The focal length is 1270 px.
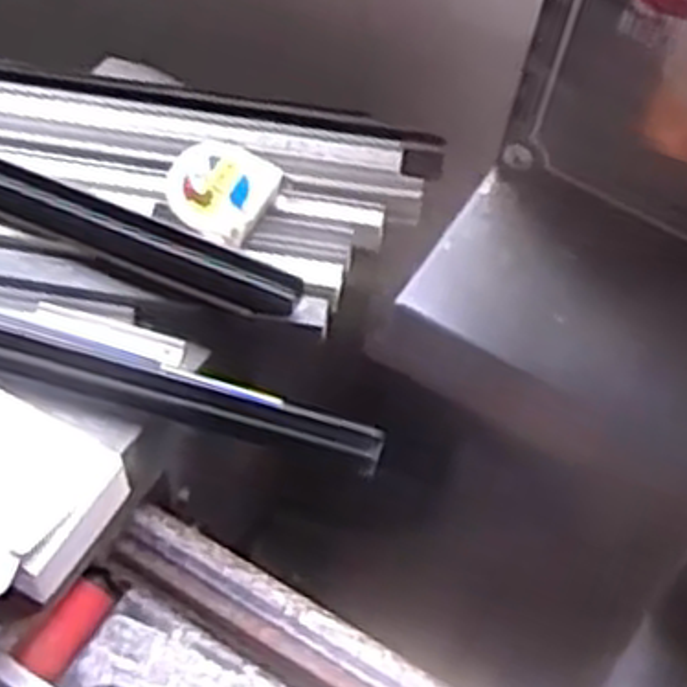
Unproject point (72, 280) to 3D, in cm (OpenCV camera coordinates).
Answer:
(-18.1, -4.1, 85.3)

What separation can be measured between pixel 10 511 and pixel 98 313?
0.179 meters

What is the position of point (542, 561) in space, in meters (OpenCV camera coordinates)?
(0.221, 0.241, 1.389)

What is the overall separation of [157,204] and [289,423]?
17.7 centimetres

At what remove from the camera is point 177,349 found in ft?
2.744

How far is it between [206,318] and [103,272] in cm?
7.6

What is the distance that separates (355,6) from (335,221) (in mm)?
296

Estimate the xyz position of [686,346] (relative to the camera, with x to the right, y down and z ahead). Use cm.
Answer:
(22.2, 0.3, 83.4)

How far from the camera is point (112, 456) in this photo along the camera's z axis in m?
0.750

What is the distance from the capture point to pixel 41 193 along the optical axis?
2.895 feet

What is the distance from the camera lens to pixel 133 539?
0.868 metres

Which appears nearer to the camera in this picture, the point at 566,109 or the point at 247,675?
the point at 566,109

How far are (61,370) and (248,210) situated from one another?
16.2 cm

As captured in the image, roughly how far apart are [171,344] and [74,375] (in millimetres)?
67

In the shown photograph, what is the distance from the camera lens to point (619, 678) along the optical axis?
868 millimetres

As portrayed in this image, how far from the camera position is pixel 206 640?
2.789 ft

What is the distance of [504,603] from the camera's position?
1.400m

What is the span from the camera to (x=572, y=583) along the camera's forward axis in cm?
135.9

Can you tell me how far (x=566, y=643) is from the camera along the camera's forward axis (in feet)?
4.392
